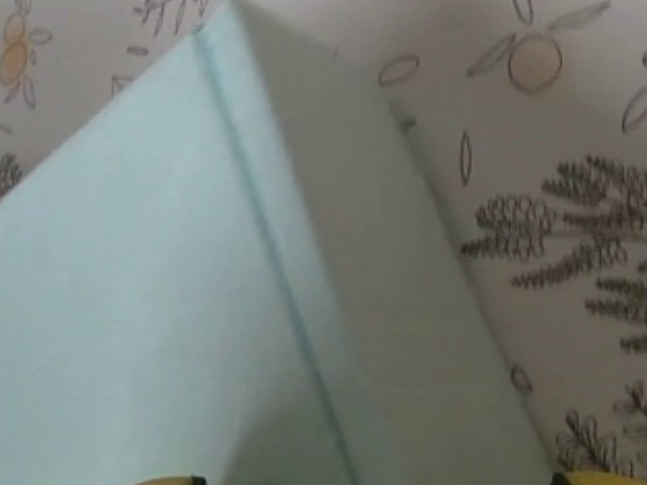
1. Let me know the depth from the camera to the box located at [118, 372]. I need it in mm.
113 millimeters
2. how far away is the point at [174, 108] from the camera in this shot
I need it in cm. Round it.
11 centimeters
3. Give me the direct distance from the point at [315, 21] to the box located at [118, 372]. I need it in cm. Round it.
8 centimeters
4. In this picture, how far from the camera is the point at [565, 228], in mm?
118 millimeters
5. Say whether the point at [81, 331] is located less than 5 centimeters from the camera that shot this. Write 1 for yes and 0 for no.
0
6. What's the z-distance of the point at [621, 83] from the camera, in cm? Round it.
12 centimeters
